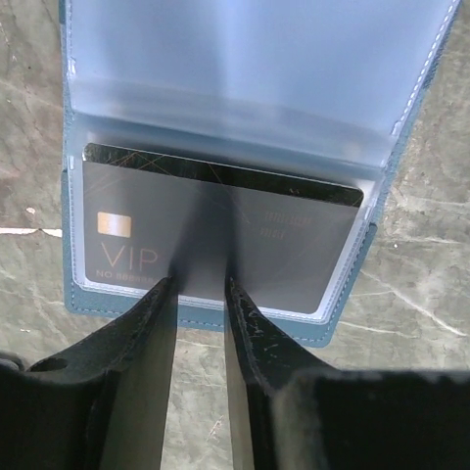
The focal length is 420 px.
Q1. Compute the real length of the dark grey VIP card.
A1. 8.6 cm

